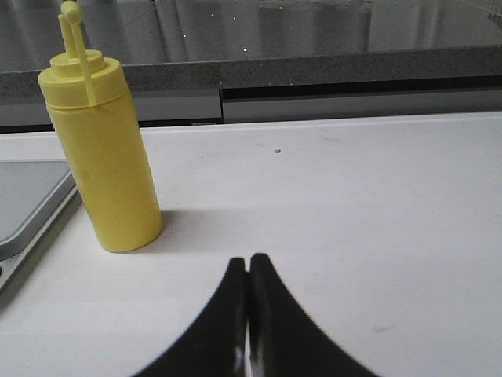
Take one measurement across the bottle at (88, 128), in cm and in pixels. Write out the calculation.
Actual span ≈ 6.0 cm
Opposite edges: (59, 138), (136, 114)
Span in the image = sqrt((136 - 59)^2 + (138 - 114)^2) = 81 px
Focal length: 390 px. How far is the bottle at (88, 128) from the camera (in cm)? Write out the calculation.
Depth = focal length * actual span / span in the image = 390 * 6.0 / 81 = 28.9 cm
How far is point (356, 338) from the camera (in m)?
0.269
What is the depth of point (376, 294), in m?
0.299
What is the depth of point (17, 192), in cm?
39.4
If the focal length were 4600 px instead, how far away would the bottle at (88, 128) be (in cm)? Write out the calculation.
Depth = focal length * actual span / span in the image = 4600 * 6.0 / 81 = 340.7 cm
